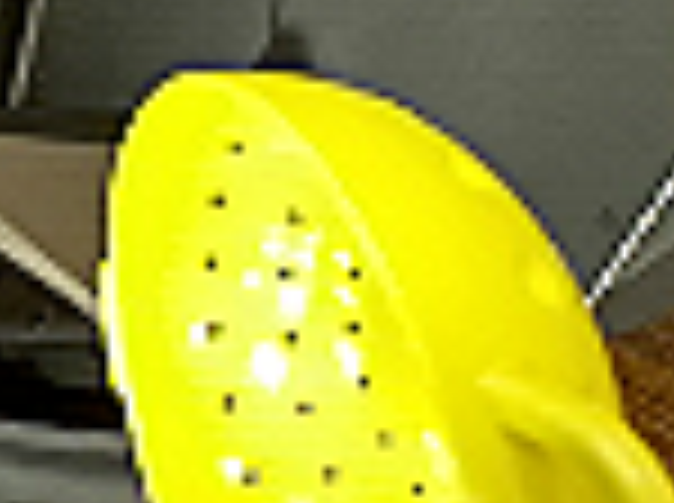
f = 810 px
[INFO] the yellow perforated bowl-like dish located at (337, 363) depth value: 0.21 m.
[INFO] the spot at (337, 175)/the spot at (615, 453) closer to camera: The spot at (615, 453).
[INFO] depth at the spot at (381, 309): 0.21 m.
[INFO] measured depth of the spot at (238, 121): 0.20 m.
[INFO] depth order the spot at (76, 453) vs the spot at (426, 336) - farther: The spot at (76, 453).
